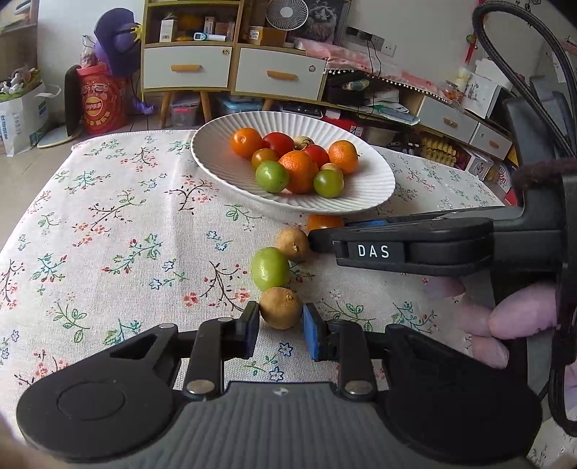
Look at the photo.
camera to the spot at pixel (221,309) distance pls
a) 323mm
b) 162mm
b
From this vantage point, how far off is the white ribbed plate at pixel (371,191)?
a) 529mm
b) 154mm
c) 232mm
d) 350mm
c
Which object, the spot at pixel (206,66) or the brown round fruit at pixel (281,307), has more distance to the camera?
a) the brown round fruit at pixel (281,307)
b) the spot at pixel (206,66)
b
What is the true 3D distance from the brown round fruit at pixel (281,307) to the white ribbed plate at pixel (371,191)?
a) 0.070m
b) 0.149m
b
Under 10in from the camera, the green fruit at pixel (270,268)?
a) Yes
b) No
a
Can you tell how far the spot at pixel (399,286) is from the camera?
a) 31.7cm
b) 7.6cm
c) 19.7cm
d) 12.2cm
c
